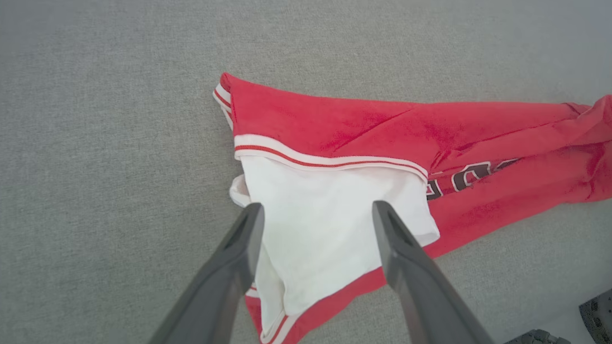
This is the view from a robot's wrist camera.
Give me the range from the camera to the garment at 468,133. It's roughly 26.3 cm from the lens.
Quick one: depth of point 342,158? It's about 21.7 cm away.
80 cm — is point 552,73 closer than that to the camera? (Y/N) Y
distance the garment at 468,133 and point 268,91 Best guess: 19.8 cm.
depth of point 125,321 Roughly 19.5 cm from the viewpoint.
what depth is point 229,150 at Roughly 23.7 cm from the viewpoint.
